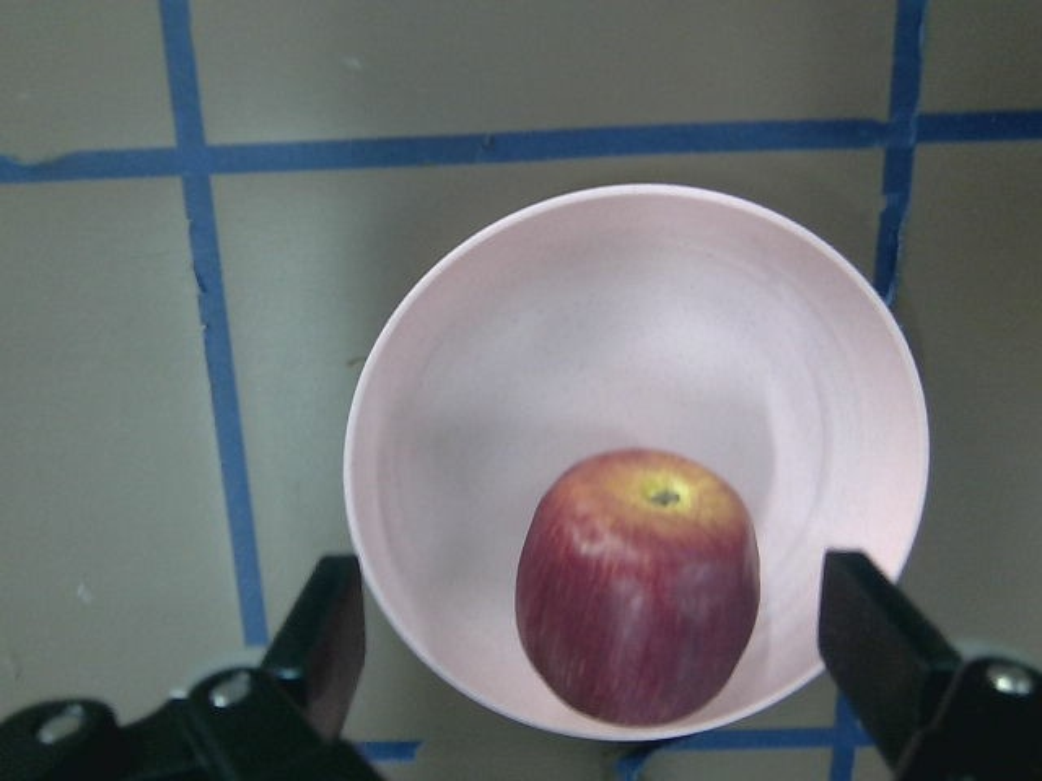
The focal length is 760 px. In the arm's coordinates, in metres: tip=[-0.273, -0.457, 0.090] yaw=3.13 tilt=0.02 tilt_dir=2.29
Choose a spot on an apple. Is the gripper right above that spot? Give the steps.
Apple: pixel (639, 568)
Spot straight below the gripper: (569, 423)
Error right in the image ≈ 0.016 m
Error up in the image ≈ -0.023 m
Image right, in the arm's axes = (cos(yaw), sin(yaw)) = (cos(3.13), sin(3.13)) = (-1.000, 0.012)
Image up, in the arm's axes = (-sin(yaw), cos(yaw)) = (-0.012, -1.000)
Move = error right × image right + error up × image up = 0.016 × (-1.000, 0.012) + (-0.023) × (-0.012, -1.000) = (-0.016, 0.023) m
Target = tip + move = (-0.273, -0.457) + (-0.016, 0.023) = (-0.289, -0.434) m
Distance to move = √((-0.016)² + 0.023²) = 0.028 m
Lined up (within 0.02 m)? 0.028 ≥ 0.02, so no
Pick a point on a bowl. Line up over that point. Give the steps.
Bowl: pixel (674, 318)
Spot straight below the gripper: (569, 423)
Error right in the image ≈ 0.037 m
Error up in the image ≈ 0.037 m
Image right, in the arm's axes = (cos(yaw), sin(yaw)) = (cos(3.13), sin(3.13)) = (-1.000, 0.012)
Image up, in the arm's axes = (-sin(yaw), cos(yaw)) = (-0.012, -1.000)
Move = error right × image right + error up × image up = 0.037 × (-1.000, 0.012) + 0.037 × (-0.012, -1.000) = (-0.037, -0.037) m
Target = tip + move = (-0.273, -0.457) + (-0.037, -0.037) = (-0.310, -0.494) m
Distance to move = √((-0.037)² + (-0.037)²) = 0.052 m
Lined up already (within 0.02 m)? 0.052 ≥ 0.02, so no
